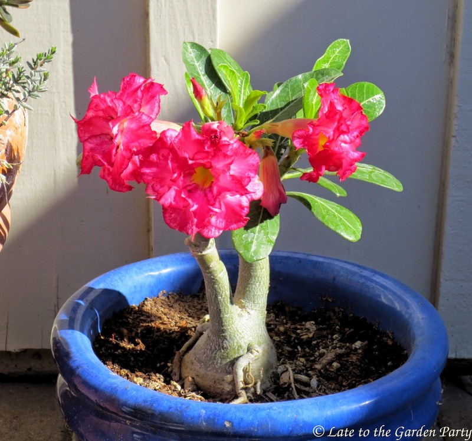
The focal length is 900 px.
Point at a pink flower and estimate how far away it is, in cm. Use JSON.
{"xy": [202, 178], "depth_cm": 57.4}
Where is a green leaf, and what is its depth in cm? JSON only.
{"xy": [293, 94], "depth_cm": 68.7}
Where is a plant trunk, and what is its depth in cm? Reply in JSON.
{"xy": [231, 328], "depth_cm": 72.0}
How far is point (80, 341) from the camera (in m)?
0.683
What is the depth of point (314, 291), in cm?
83.4
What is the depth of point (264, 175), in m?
0.634
